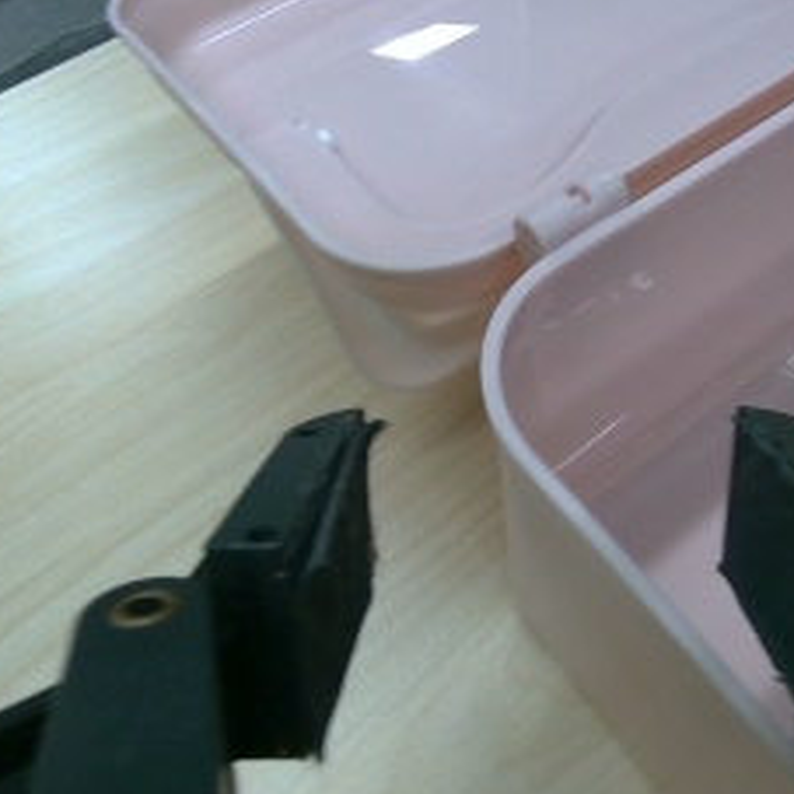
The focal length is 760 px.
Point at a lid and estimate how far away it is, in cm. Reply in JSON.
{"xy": [316, 75], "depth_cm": 20.3}
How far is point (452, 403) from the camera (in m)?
0.26
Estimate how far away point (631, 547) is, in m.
0.23
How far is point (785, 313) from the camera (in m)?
0.24
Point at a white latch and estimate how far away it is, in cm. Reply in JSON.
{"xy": [592, 197], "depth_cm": 13.5}
